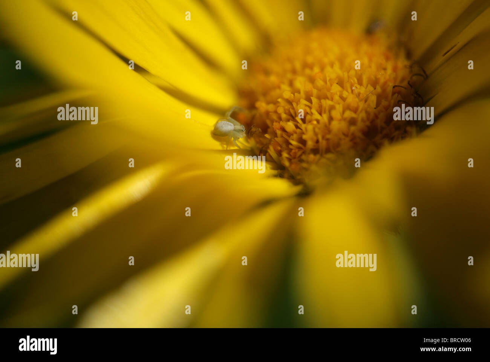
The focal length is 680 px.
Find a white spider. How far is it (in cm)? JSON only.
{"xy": [229, 128], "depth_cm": 8.2}
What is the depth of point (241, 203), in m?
0.076
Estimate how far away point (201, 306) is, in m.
0.070
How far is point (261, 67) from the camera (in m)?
0.091
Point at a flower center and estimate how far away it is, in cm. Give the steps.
Position in the image: (326, 103)
Edges: (247, 128), (410, 74)
Size in the image = sqrt((410 - 247)^2 + (128 - 74)^2) = 172 px
Real size ≈ 2.0 cm
Distance = focal length * real size / size in the image = 680 * 2.0 / 172 = 7.9 cm
